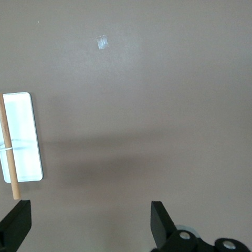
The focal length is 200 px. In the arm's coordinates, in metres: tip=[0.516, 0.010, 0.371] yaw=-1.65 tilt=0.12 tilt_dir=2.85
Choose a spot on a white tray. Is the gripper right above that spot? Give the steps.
White tray: at (16, 136)
Spot straight below the gripper: (103, 122)
Error right in the image: about -0.230 m
Error up in the image: about -0.032 m
Image right, in the arm's axes = (cos(yaw), sin(yaw)) = (cos(-1.65), sin(-1.65)) = (-0.079, -0.997)
Image up, in the arm's axes = (-sin(yaw), cos(yaw)) = (0.997, -0.079)
Move = error right * image right + error up * image up = -0.230 * (-0.079, -0.997) + (-0.032) * (0.997, -0.079) = (-0.014, 0.232) m
Target = tip + move = (0.516, 0.010) + (-0.014, 0.232) = (0.502, 0.242) m
Distance to move = sqrt((-0.014)^2 + 0.232^2) = 0.232 m
Lined up (within 0.02 m)? 0.232 >= 0.02, so no
